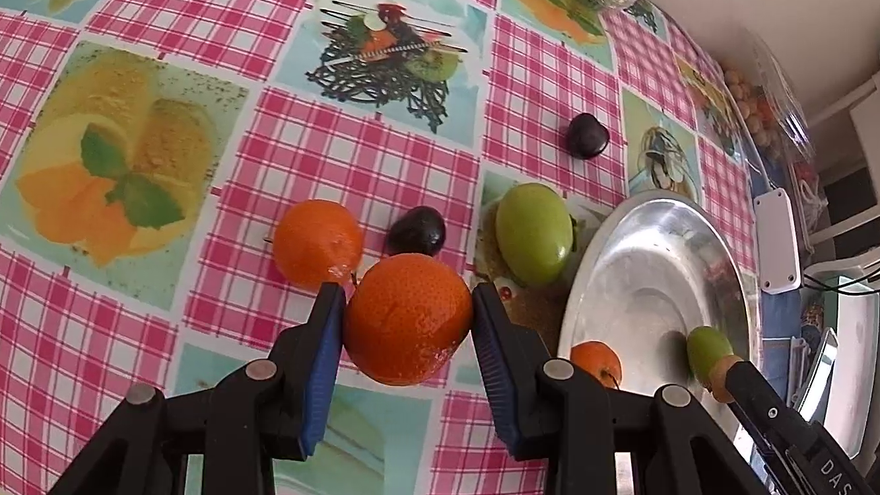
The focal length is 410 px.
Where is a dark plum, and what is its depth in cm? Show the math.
Location: (416, 231)
Endpoints: (387, 230), (445, 232)
Apparent span = √((445 - 387)² + (232 - 230)²) = 58 px
Actual span ≈ 2.6 cm
Depth = focal length · actual span / apparent span = 410 · 2.6 / 58 = 18.4 cm
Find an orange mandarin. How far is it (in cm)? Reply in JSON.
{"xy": [408, 316], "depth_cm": 10.1}
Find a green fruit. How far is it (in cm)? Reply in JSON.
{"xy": [535, 234], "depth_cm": 18.2}
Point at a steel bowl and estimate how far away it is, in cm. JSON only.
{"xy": [658, 259], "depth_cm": 24.9}
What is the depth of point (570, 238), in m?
0.187
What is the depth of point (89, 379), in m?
0.120
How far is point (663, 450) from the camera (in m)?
0.051
